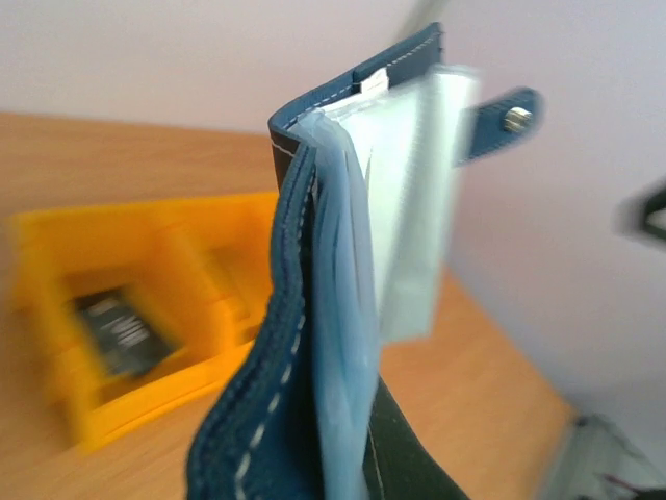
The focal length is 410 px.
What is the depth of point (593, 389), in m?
0.678
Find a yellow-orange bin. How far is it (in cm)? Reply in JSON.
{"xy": [188, 259], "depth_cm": 38.5}
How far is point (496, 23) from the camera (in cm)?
71.5
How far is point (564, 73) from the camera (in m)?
0.656
